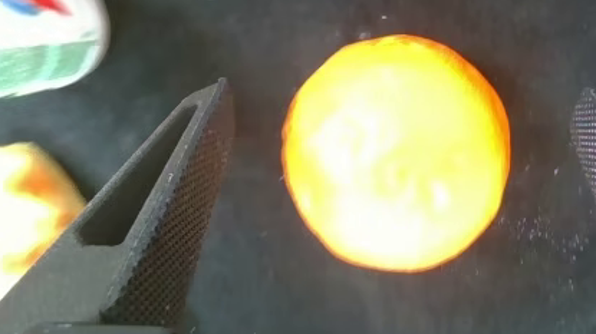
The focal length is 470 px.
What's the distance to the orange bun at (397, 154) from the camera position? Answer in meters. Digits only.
0.119
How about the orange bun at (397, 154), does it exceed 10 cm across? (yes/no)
No.
